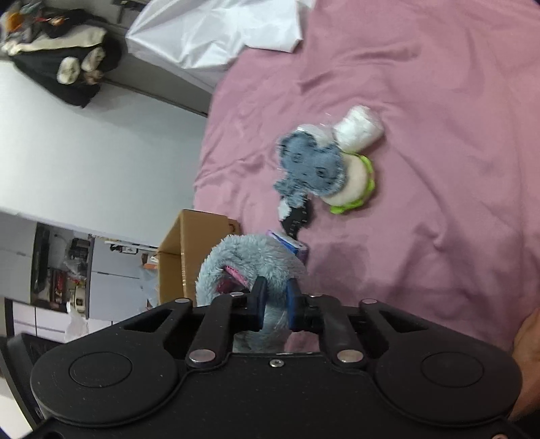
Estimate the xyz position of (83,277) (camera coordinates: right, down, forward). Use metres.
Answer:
(-1.905, 0.541, 1.904)

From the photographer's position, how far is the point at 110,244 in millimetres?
1441

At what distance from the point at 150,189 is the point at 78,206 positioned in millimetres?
449

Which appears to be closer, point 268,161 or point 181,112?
point 268,161

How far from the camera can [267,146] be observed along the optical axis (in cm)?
34.6

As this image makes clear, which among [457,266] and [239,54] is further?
[239,54]

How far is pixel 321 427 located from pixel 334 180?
183mm

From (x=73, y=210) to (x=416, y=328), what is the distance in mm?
1482

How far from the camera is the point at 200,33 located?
541 mm

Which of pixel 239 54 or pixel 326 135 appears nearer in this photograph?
pixel 326 135

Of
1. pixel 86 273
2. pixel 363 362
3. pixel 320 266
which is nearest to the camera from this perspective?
pixel 363 362

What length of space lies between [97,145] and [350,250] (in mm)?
1487

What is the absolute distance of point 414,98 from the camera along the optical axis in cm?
17.3

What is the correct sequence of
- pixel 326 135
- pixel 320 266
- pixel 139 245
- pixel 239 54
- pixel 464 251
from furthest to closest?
1. pixel 139 245
2. pixel 239 54
3. pixel 320 266
4. pixel 326 135
5. pixel 464 251

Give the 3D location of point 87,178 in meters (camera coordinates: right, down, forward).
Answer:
(-1.037, -0.242, 1.081)

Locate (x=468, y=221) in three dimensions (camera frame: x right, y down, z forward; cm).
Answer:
(12.3, -0.1, 12.7)

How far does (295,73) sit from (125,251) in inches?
63.43

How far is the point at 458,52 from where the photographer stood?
13.4 cm

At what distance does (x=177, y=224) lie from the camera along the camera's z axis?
363 millimetres

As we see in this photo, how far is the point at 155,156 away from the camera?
136.0 cm

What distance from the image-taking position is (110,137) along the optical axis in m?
1.174

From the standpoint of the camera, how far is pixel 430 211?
6.09 inches

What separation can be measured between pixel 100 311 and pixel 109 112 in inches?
72.89
